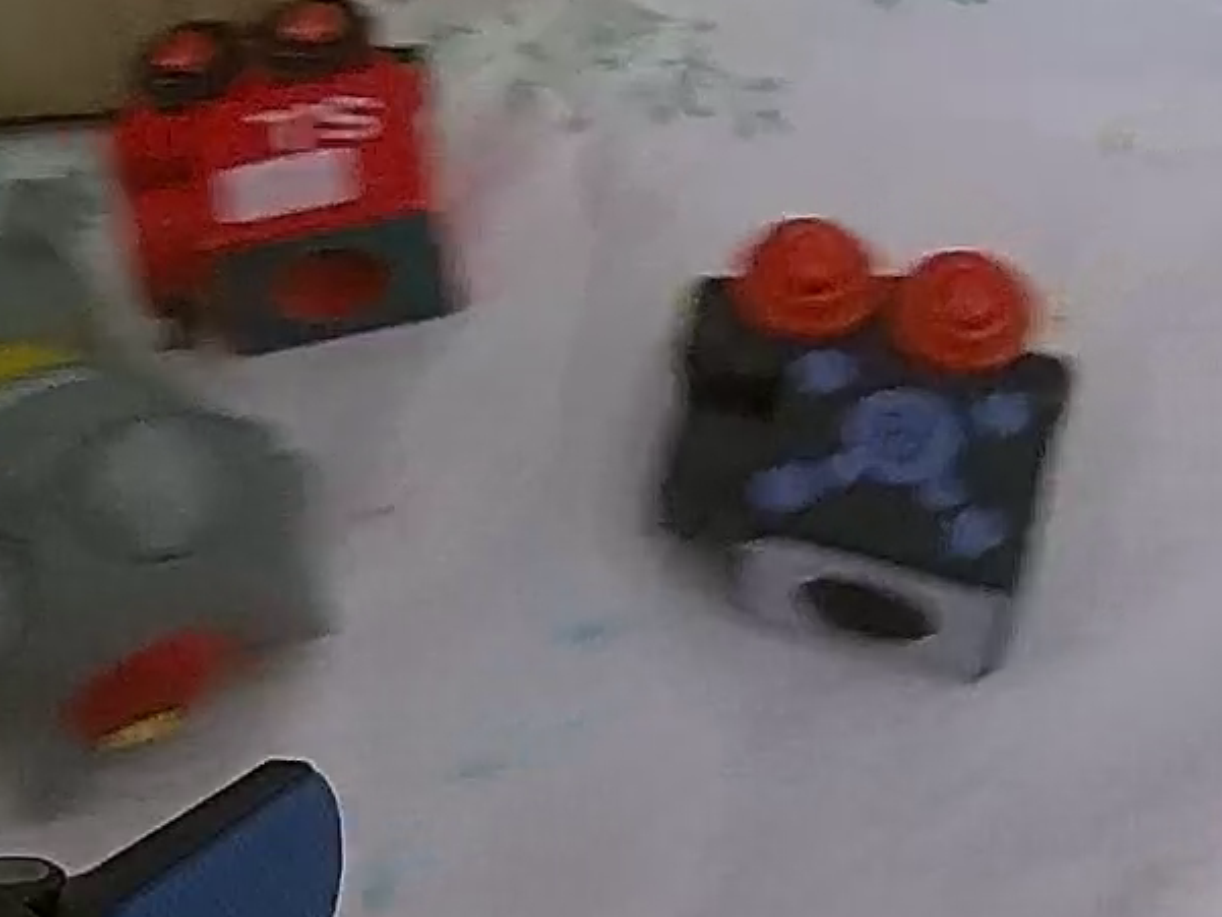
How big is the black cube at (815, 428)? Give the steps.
Actual size ≈ 4.9 cm
Opposite edges: (672, 395), (1048, 483)
Size in pixels = √((1048 - 672)² + (483 - 395)²) = 386 px
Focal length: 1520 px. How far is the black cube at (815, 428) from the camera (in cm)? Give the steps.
Distance from the camera = focal length × actual size / size in pixels = 1520 × 4.9 / 386 = 19.3 cm
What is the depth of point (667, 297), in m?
0.226
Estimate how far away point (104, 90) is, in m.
0.229
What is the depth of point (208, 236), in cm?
19.6
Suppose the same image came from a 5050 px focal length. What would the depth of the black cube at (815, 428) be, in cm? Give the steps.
Distance from the camera = focal length × actual size / size in pixels = 5050 × 4.9 / 386 = 64.1 cm
